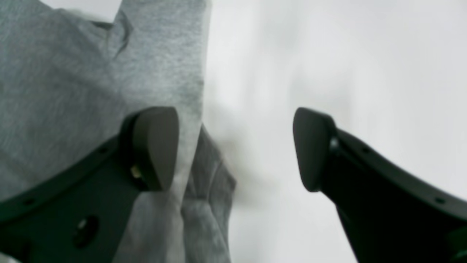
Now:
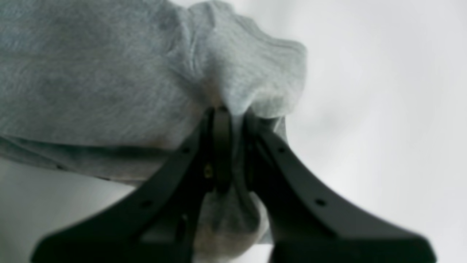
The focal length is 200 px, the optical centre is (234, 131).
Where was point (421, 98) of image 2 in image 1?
[345, 32]
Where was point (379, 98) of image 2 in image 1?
[300, 49]
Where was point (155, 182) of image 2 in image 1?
on the gripper
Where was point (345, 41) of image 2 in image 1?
[246, 12]
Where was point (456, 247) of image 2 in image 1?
[461, 169]
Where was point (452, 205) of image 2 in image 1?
[433, 125]
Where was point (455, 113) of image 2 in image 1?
[390, 32]
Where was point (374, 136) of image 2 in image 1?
[310, 85]
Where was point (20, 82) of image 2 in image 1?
out of view
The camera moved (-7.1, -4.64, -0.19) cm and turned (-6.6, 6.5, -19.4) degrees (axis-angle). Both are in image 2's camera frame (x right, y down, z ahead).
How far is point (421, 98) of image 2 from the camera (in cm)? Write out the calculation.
Match in image 1: (345, 32)
Lens distortion: small
Corrected for the turn = (345, 32) rotated by (6.6, -6.5, 19.4) degrees = (352, 49)
Shift in x = 352 − 421 = -69 px
Pixels from centre = 352 − 234 = 118 px
Depth = (focal length × move right − pixels from centre × move ahead) ÷ shift = (200 × (-7.1) − 118 × (-0.19)) ÷ (-69) = (-1420 − (-22.42)) ÷ (-69) = -1397.58 ÷ (-69) = 20.3 cm
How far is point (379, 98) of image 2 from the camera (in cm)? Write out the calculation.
Match in image 1: (300, 49)
Lens distortion: small
Corrected for the turn = (300, 49) rotated by (6.6, -6.5, 19.4) degrees = (306, 49)
Shift in x = 306 − 379 = -73 px
Pixels from centre = 306 − 234 = 72 px
Depth = (focal length × move right − pixels from centre × move ahead) ÷ shift = (200 × (-7.1) − 72 × (-0.19)) ÷ (-73) = (-1420 − (-13.68)) ÷ (-73) = -1406.32 ÷ (-73) = 19.3 cm
